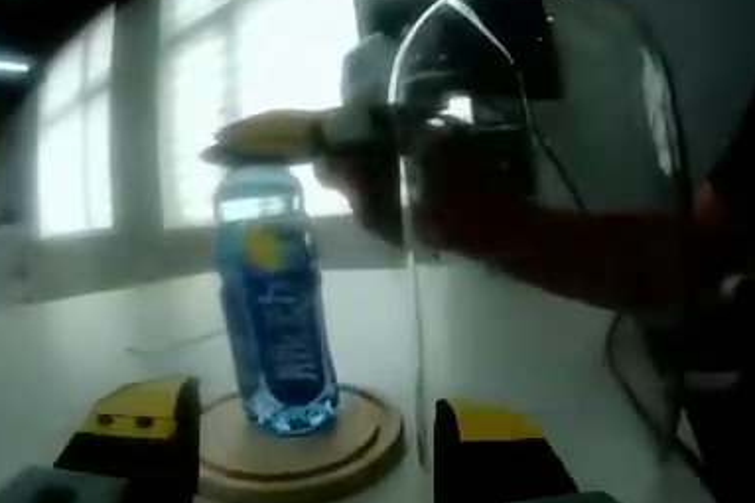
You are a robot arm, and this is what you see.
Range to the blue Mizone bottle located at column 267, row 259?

25 centimeters.

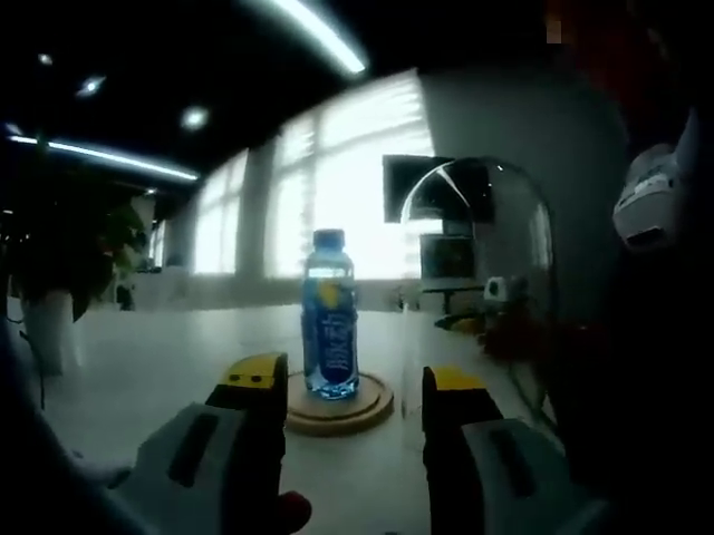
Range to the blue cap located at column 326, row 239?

28 centimeters.

